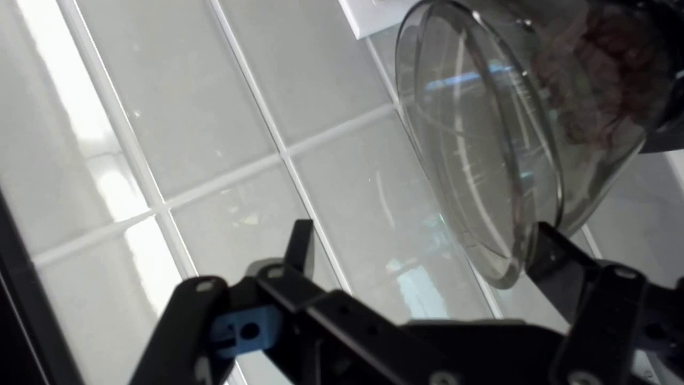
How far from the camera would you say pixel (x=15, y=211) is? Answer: About 28.8 centimetres.
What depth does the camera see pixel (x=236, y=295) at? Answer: About 11.2 centimetres.
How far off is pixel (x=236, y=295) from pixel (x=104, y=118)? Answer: About 25.9 centimetres.
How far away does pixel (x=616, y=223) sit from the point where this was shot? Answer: About 33.5 centimetres.
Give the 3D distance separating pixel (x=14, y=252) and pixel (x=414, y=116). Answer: About 29.2 centimetres.
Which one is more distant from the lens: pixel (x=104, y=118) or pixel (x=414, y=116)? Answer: Pixel (x=104, y=118).
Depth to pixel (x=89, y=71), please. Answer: About 30.3 centimetres.
